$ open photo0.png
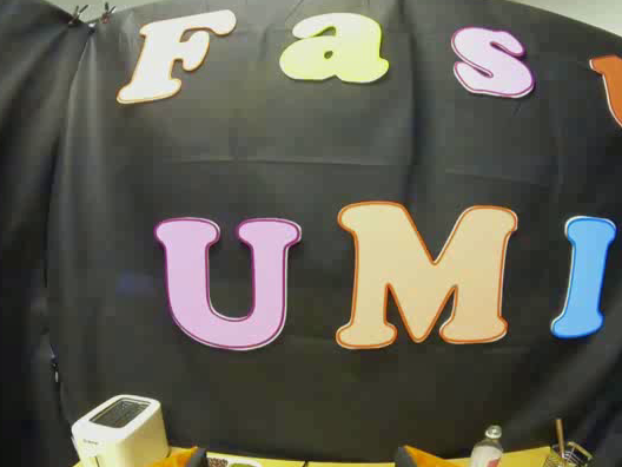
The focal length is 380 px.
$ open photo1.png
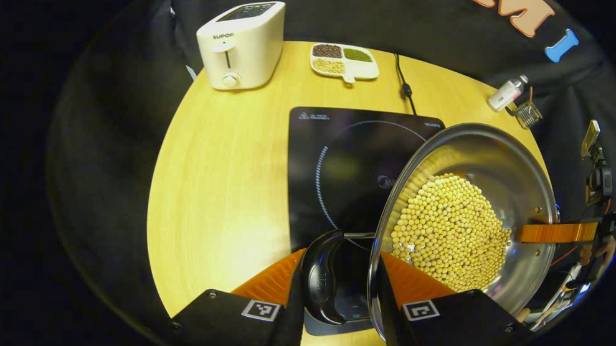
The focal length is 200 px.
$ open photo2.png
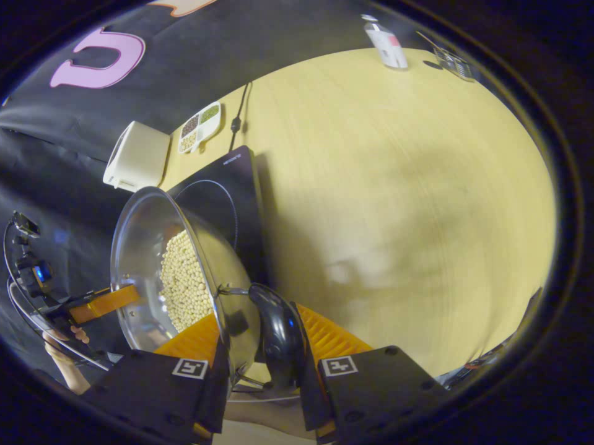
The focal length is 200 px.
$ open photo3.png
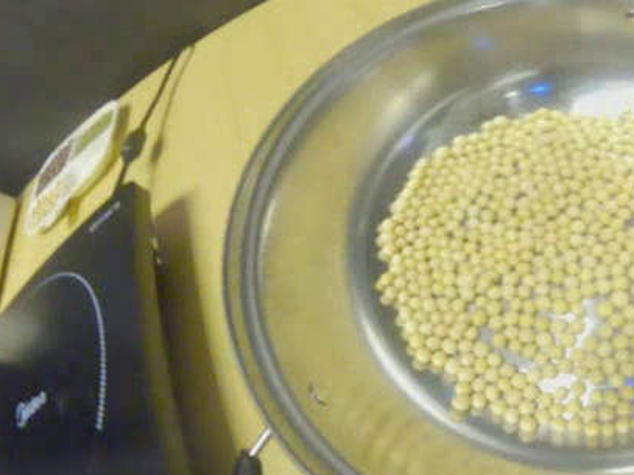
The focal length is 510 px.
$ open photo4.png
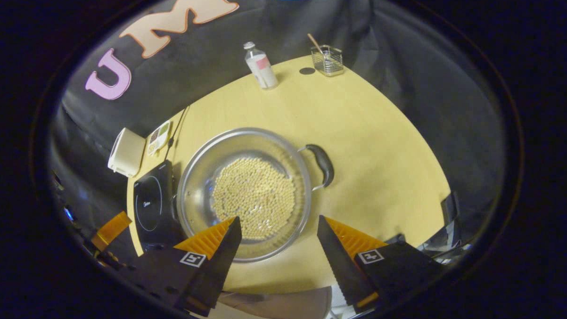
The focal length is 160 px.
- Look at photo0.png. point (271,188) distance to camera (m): 0.707
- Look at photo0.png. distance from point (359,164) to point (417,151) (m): 0.112
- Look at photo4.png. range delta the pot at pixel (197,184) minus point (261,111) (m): -0.099
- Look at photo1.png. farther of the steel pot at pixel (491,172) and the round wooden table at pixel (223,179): round wooden table
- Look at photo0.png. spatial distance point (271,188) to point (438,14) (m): 0.605
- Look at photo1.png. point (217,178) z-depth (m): 0.267
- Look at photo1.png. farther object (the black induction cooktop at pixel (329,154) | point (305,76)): point (305,76)
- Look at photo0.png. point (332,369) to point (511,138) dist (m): 0.622
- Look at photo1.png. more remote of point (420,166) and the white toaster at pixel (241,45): white toaster at pixel (241,45)
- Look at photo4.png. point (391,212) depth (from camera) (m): 0.218
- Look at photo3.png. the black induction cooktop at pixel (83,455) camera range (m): 0.253
